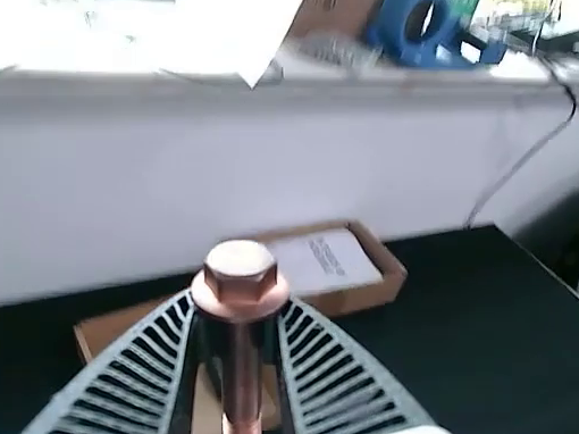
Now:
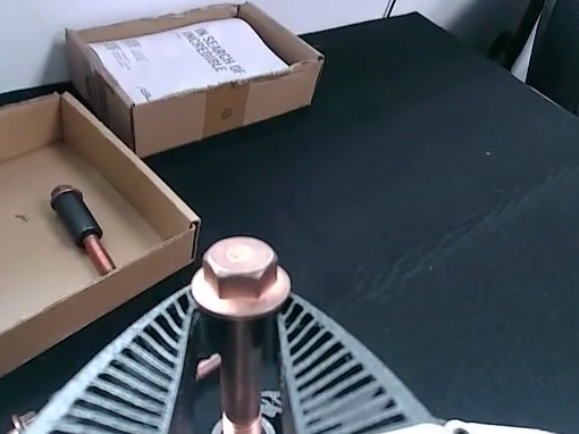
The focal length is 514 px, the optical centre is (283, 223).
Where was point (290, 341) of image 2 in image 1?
on the gripper
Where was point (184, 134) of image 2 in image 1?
hidden
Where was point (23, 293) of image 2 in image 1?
out of view
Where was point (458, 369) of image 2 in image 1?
out of view
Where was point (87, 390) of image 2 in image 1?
on the gripper
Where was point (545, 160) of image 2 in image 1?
out of view
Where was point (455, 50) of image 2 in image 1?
[526, 261]
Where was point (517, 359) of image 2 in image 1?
out of view
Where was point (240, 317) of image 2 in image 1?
moved
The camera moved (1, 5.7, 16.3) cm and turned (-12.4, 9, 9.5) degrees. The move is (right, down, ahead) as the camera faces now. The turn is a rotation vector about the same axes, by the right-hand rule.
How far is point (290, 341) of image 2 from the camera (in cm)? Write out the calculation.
Match in image 1: it moves with the camera, so can't triangulate
Depth by eye ≈ 10.4 cm
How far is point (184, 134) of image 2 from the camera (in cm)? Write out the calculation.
Match in image 1: hidden, so can't triangulate
Depth by eye ≈ 41.3 cm
